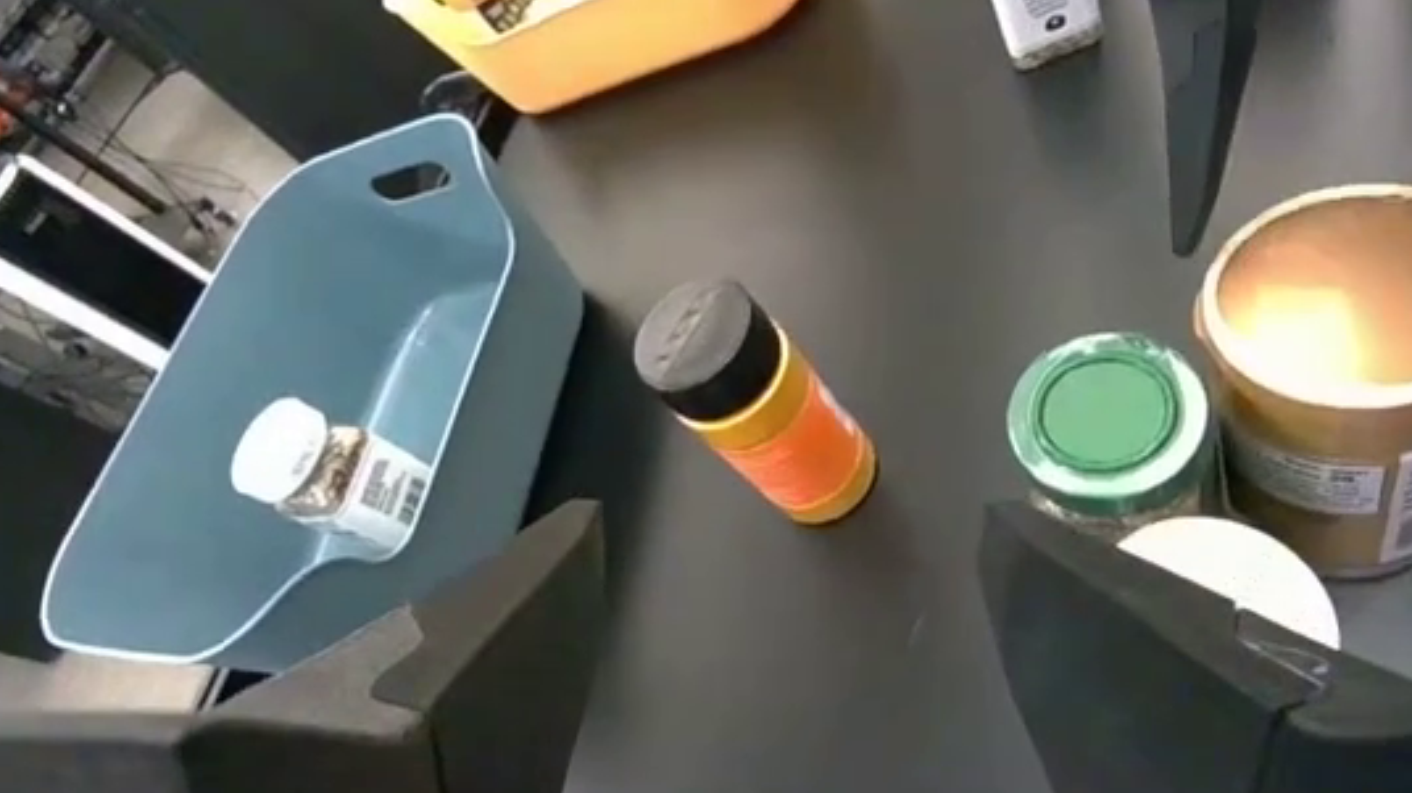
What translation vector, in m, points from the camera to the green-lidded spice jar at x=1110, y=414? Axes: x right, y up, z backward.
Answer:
(0.092, -0.007, -0.199)
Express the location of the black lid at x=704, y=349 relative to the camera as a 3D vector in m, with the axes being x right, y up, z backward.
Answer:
(-0.004, 0.011, -0.271)
